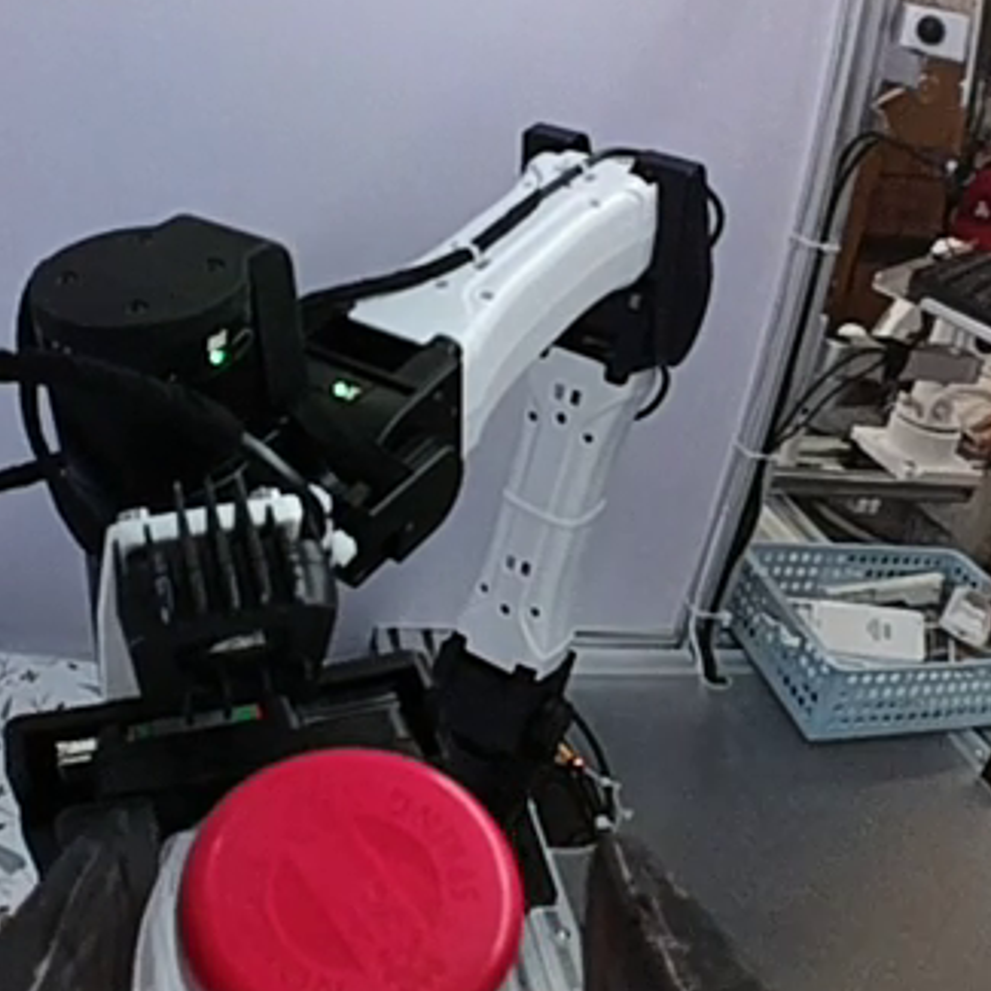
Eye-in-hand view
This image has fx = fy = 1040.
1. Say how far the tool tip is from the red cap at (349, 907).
About 0.4 inches.
